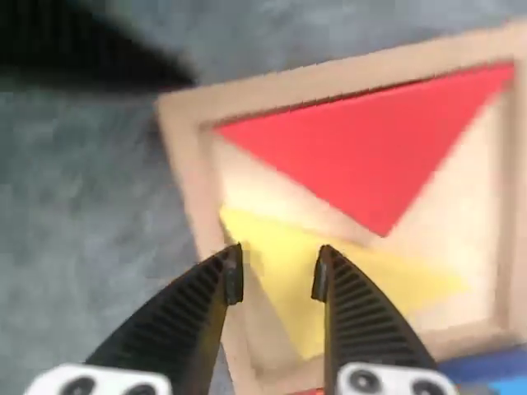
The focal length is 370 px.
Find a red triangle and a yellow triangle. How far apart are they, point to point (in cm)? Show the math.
Red triangle: at (370, 156), depth: about 12.4 cm
Yellow triangle: at (387, 280), depth: about 14.1 cm
Gap across the image: about 4.6 cm
Depth gap = 14.1 - 12.4 = 1.7 cm
Total distance = sqrt(gap across the image^2 + depth gap^2) = sqrt(4.6^2 + 1.7^2) = 4.9 cm
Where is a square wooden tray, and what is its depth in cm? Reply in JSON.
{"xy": [185, 164], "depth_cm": 11.9}
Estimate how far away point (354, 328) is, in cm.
8.9
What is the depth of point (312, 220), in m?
0.134
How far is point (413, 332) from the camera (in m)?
0.088
